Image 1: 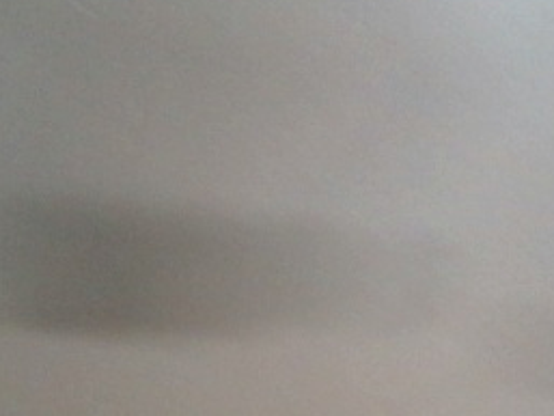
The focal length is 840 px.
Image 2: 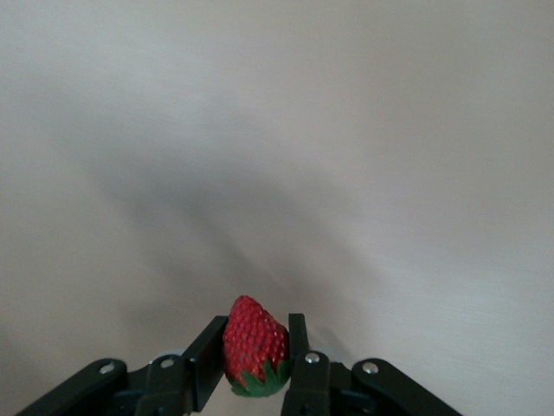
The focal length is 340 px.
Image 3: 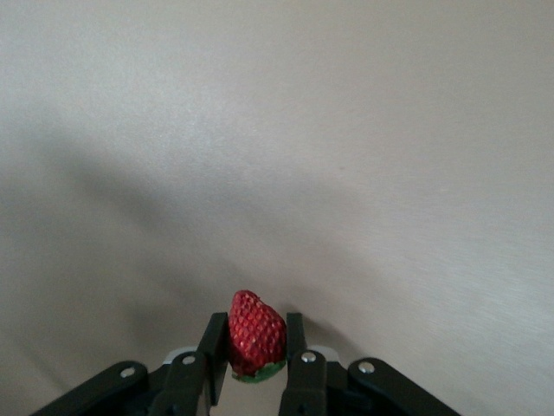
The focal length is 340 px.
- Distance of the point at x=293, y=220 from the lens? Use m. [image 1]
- The camera is 0.263 metres from the point at x=293, y=220.
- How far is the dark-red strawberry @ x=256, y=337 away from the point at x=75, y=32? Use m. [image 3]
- Around 0.235 metres.
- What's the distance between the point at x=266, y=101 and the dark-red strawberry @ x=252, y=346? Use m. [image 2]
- About 0.132 metres apart.
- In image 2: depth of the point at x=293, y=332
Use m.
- Around 0.139 metres.
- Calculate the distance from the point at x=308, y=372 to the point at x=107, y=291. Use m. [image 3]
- My estimate is 0.150 metres.
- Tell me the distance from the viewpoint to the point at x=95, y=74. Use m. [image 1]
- I'd say 0.252 metres.
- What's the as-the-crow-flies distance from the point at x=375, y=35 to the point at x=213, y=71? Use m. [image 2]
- It comes to 0.096 metres.
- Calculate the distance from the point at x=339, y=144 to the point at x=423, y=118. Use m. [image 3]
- The distance is about 0.045 metres.
